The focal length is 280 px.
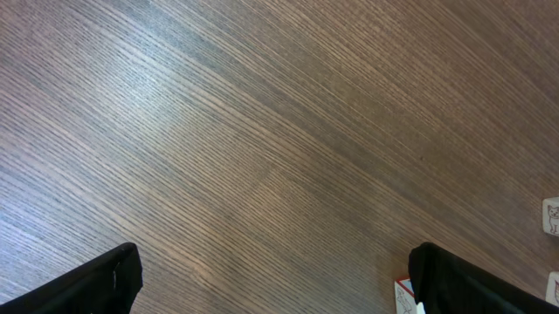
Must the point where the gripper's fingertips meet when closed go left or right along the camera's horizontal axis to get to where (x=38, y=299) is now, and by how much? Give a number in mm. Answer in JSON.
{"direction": "left", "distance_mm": 50}

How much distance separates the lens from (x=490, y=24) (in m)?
0.227

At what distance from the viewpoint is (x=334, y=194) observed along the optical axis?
21.5 centimetres

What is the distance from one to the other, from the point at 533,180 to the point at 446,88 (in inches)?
4.53

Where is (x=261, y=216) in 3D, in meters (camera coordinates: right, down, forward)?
(-0.014, 0.043, 0.207)

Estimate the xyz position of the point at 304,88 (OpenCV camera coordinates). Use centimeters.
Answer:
(1.7, -5.1, 20.7)

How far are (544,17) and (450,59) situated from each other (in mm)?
94

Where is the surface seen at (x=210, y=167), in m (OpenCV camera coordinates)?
(-0.049, 0.007, 0.199)

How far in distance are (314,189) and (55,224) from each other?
0.177 meters

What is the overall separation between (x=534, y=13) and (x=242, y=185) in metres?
0.276

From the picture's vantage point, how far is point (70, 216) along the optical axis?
0.611 ft

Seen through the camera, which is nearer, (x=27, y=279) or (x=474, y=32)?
(x=27, y=279)

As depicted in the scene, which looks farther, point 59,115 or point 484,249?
point 484,249

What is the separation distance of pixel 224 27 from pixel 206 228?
14.1cm

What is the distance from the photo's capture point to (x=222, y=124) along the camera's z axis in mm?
199

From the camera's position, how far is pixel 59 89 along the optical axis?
182 millimetres

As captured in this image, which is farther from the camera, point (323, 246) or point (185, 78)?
point (323, 246)

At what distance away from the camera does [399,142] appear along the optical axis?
22.1 cm

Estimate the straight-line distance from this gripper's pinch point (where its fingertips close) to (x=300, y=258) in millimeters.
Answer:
127

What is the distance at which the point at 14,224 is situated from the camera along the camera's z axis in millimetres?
181

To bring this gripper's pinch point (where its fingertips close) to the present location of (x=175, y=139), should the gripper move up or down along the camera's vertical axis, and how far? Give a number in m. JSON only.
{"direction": "up", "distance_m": 0.046}

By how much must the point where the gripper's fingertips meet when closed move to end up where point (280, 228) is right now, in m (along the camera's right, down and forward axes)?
(0.001, 0.018, 0.115)

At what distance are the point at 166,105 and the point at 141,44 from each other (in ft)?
0.141

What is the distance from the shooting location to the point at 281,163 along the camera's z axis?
0.207m

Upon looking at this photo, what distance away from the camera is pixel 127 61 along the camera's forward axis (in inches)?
7.37
